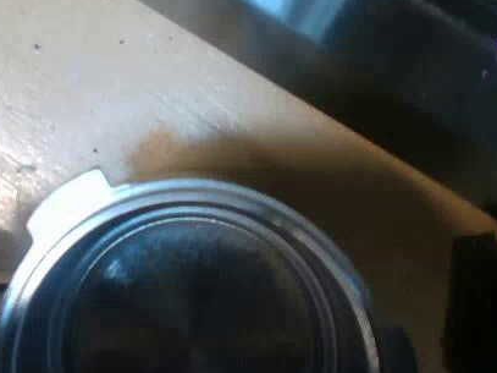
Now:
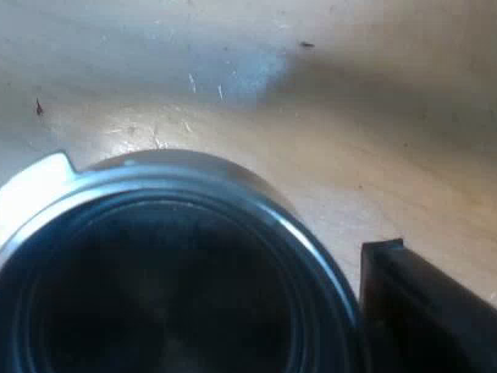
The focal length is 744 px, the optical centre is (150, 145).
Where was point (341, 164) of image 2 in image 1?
out of view
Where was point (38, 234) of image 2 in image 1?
on the gripper
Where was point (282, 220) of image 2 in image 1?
moved
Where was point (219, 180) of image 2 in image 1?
moved
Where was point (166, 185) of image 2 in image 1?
moved
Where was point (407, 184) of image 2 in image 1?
out of view
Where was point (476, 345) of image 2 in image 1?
on the gripper
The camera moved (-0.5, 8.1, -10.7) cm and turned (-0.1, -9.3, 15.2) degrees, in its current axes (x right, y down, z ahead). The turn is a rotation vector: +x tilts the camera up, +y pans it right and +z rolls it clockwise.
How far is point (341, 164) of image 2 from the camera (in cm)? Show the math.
Same point in image 1: out of view, so can't triangulate
Depth ≈ 25.6 cm
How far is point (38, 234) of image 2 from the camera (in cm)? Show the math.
Same point in image 1: it moves with the camera, so can't triangulate
Depth ≈ 10.7 cm
